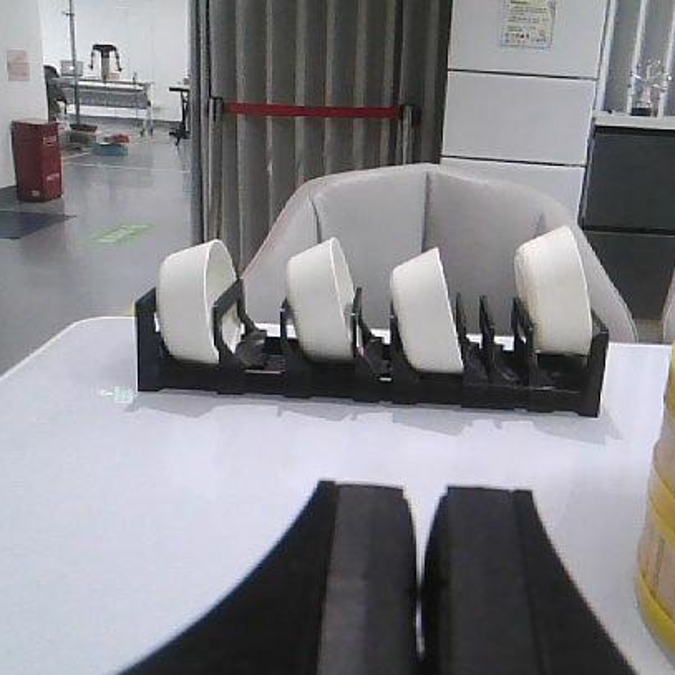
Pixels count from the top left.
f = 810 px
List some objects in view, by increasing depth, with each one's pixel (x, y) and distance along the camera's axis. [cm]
white cup: [191, 281], 68.9 cm
white cup: [420, 302], 69.1 cm
white cup: [320, 289], 69.7 cm
white cup: [551, 281], 69.9 cm
black dish rack: [518, 377], 73.7 cm
gray chair: [385, 218], 104.5 cm

